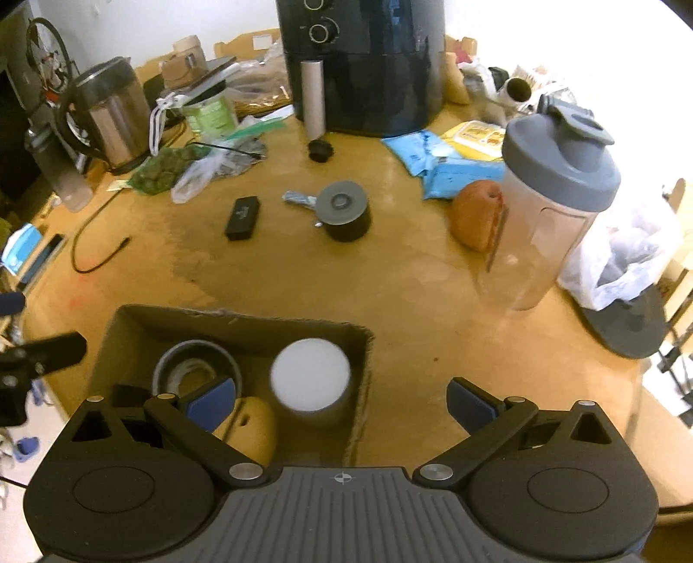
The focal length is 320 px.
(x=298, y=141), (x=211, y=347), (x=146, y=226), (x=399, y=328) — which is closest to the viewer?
(x=211, y=347)

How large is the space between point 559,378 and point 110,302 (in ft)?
1.734

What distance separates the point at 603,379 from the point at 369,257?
281mm

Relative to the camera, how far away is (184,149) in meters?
0.471

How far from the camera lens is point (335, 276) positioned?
0.335 metres

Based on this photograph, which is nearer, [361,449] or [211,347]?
[361,449]

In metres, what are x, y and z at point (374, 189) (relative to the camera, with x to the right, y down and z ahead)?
(0.041, -0.147, 0.408)

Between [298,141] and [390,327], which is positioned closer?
[390,327]

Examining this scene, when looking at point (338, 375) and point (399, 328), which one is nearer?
point (338, 375)

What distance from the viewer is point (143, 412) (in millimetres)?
78

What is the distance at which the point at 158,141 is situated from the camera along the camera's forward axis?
1.358 feet

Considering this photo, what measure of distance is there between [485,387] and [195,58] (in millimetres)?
620

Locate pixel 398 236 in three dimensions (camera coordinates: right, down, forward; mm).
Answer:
(62, -72, 357)

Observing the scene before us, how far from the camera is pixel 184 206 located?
439 millimetres

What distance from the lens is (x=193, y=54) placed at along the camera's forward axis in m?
0.379

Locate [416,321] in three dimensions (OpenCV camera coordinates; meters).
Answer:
(0.068, 0.019, 0.297)

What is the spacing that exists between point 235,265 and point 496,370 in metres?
0.296

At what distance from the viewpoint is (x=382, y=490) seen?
0.171 feet

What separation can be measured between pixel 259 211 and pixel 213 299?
140 mm

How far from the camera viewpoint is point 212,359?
272 millimetres

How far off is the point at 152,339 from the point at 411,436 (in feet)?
0.867

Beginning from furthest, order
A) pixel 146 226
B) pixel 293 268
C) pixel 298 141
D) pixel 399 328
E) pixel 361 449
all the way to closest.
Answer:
pixel 298 141
pixel 146 226
pixel 293 268
pixel 399 328
pixel 361 449

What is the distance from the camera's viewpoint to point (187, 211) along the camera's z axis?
16.99 inches
